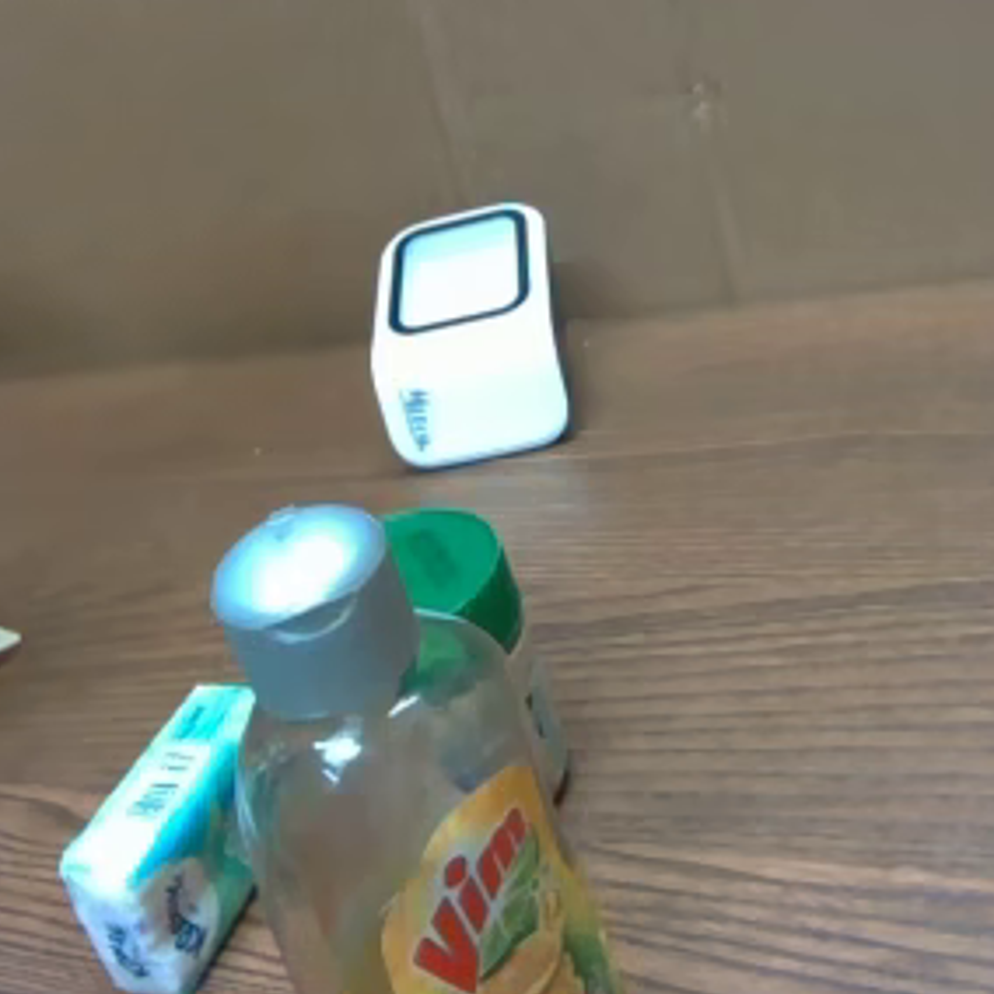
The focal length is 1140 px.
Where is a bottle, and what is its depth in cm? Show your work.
Pixel: (428, 908)
Endpoints: (244, 841), (530, 736)
Size in the image = √((530 − 244)² + (841 − 736)²) = 305 px
Real size ≈ 5.4 cm
Depth = focal length × real size ÷ size in the image = 1140 × 5.4 ÷ 305 = 20.2 cm
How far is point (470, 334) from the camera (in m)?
0.534
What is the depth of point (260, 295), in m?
0.763
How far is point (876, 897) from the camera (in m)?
0.286
